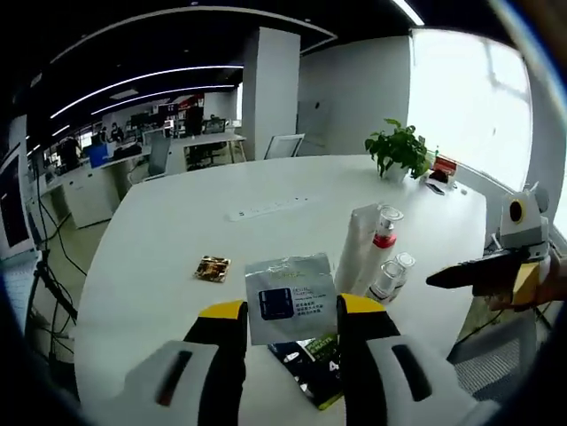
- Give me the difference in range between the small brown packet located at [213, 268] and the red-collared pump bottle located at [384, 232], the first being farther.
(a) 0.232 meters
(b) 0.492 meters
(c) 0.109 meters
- c
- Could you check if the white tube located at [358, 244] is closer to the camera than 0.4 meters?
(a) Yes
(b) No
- a
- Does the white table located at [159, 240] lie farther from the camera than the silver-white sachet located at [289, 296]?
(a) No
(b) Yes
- b
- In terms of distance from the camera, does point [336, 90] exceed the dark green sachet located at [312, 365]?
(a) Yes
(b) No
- a
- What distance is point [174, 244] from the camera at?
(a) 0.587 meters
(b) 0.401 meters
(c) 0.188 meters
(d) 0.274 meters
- b
